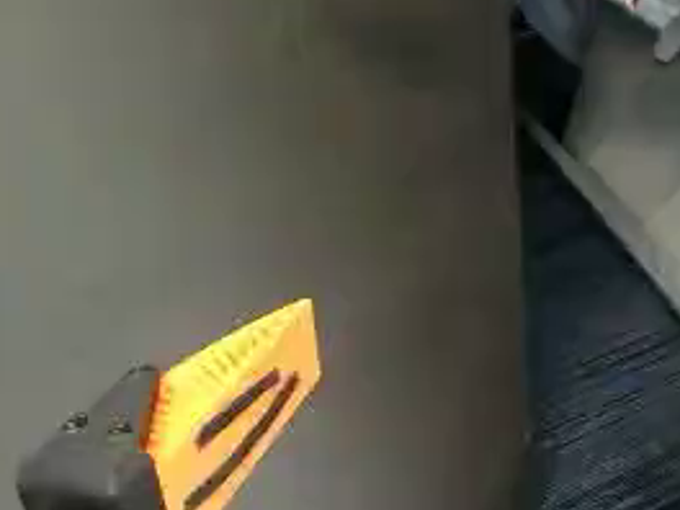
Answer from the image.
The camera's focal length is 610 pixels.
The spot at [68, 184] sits 33.0 centimetres from the camera.
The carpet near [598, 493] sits 100.1 centimetres from the camera.
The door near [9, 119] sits 30.3 centimetres from the camera.
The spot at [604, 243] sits 137.6 centimetres from the camera.
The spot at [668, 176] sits 114.2 centimetres from the camera.
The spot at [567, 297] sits 129.4 centimetres from the camera.
